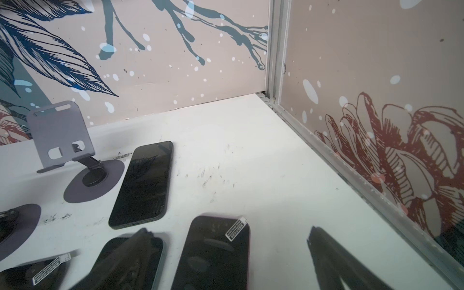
**Question:** how much further does the gripper need to advance to be level with the black phone at pixel (155, 260)
**Answer:** About 39 mm along the axis.

**Question:** do i go right to grab the black phone at pixel (155, 260)?
**Answer:** No

**Question:** Do the fingers need to come up or go down in the wrist cam's view to aim at the black phone at pixel (155, 260)?
**Answer:** Down in the wrist-cam view.

